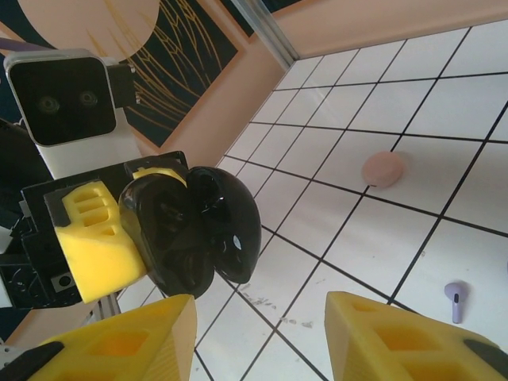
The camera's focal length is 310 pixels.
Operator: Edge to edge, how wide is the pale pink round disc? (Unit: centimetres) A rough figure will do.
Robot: 5
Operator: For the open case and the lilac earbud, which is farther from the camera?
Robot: lilac earbud
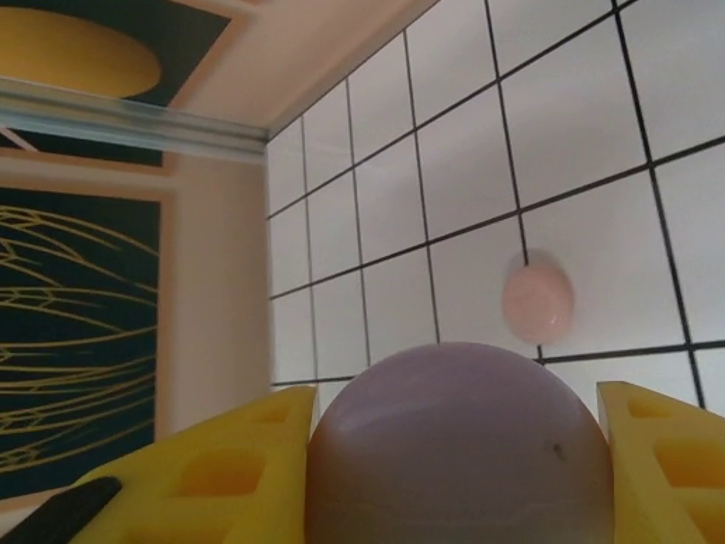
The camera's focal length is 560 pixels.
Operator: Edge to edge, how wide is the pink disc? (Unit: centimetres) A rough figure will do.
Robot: 5
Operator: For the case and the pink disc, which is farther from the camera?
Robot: pink disc
